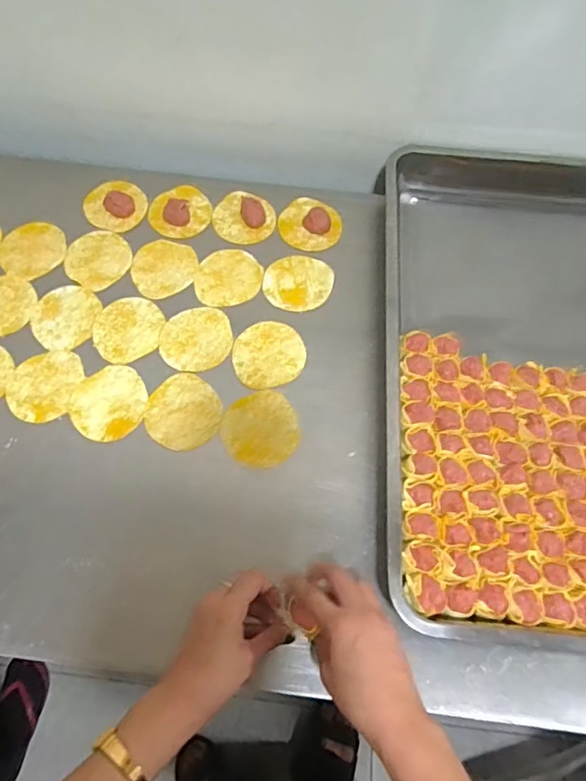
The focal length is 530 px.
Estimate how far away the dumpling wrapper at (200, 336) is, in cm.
61.8
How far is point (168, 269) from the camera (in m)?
0.66
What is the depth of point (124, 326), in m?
0.62
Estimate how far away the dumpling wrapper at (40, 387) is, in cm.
58.7
